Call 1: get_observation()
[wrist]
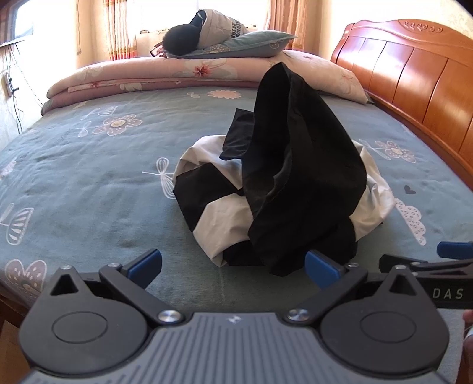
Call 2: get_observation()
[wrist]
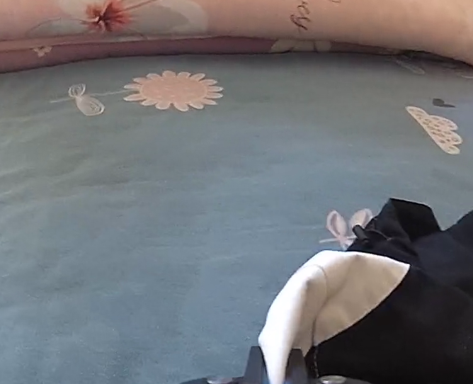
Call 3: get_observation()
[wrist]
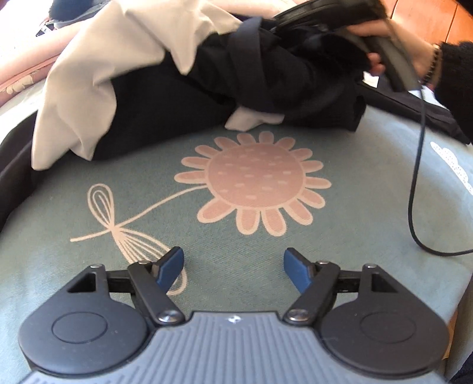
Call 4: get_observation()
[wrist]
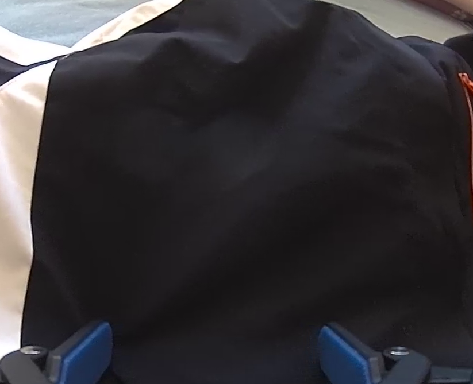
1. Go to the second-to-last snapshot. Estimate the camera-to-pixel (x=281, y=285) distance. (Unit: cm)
About 15 centimetres.
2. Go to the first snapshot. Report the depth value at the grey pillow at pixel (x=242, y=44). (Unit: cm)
About 92 centimetres.
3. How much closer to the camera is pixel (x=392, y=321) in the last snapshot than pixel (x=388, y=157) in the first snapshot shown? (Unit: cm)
39 centimetres.
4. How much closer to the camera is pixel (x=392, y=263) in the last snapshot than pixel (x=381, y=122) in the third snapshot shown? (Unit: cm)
12 centimetres.
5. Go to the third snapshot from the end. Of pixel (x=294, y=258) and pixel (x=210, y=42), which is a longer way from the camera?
Pixel (x=210, y=42).
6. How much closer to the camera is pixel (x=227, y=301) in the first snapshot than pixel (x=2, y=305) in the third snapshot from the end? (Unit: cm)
10 centimetres.
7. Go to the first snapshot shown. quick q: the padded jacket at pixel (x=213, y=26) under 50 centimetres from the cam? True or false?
False.
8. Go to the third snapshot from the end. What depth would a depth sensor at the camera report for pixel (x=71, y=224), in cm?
About 44 centimetres.
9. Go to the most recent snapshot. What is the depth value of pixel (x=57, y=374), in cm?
About 9 centimetres.
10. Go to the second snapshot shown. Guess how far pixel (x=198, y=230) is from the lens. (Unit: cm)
About 44 centimetres.
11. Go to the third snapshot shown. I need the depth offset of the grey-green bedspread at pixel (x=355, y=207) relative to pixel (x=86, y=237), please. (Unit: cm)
About 3 centimetres.
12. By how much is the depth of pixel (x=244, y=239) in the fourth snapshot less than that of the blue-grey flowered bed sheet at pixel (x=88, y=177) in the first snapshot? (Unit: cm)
25 centimetres.
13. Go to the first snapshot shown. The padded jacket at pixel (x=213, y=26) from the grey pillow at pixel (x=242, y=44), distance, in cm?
About 19 centimetres.
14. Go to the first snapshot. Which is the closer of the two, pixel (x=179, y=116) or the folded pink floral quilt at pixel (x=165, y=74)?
Pixel (x=179, y=116).
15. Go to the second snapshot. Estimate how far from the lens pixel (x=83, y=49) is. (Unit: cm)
About 77 centimetres.
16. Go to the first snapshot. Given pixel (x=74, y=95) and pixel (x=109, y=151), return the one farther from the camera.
Pixel (x=74, y=95).
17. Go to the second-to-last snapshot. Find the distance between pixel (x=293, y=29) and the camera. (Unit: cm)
About 19 centimetres.
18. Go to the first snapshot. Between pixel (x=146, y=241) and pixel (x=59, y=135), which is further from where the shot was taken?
Pixel (x=59, y=135).
